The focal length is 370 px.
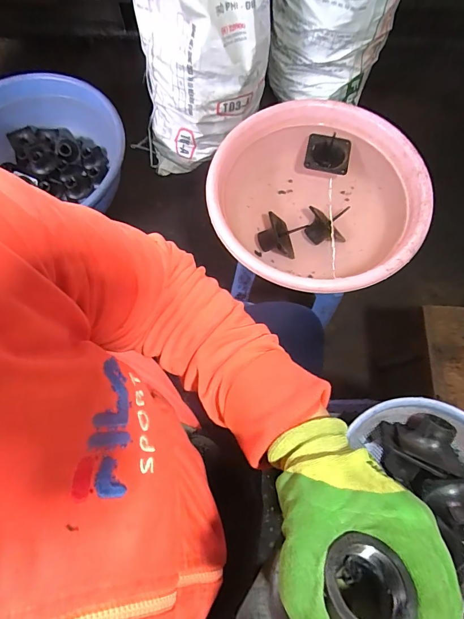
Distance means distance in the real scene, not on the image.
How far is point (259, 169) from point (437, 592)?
0.801 m

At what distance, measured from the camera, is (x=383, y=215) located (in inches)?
30.31

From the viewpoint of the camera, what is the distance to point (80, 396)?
0.598 ft

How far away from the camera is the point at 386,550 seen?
0.193 meters

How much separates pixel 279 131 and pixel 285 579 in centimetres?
82.0

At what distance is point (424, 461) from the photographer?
55.0 cm

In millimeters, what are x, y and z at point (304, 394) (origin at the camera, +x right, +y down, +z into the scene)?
(50, 58, 255)

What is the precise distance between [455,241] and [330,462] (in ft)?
4.667

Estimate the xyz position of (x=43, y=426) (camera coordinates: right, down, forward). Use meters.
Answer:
(-0.086, 0.053, 0.168)

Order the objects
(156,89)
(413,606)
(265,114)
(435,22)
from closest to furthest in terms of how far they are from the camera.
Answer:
1. (413,606)
2. (265,114)
3. (156,89)
4. (435,22)

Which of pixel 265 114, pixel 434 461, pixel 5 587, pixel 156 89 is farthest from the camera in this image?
pixel 156 89

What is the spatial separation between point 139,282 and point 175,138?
116.2 centimetres

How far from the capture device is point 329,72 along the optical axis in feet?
4.177

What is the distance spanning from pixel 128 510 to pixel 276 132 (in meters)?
0.802

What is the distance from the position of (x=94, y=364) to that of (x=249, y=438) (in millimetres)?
125

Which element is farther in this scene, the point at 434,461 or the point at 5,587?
the point at 434,461

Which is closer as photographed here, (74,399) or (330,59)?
(74,399)

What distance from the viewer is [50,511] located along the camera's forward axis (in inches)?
6.55

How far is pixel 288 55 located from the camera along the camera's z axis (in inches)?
48.93

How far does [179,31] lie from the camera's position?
1.061m

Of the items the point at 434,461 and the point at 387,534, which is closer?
the point at 387,534

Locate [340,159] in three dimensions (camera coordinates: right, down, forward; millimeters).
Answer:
(232, -322, 790)

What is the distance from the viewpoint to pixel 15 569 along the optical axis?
0.490 feet
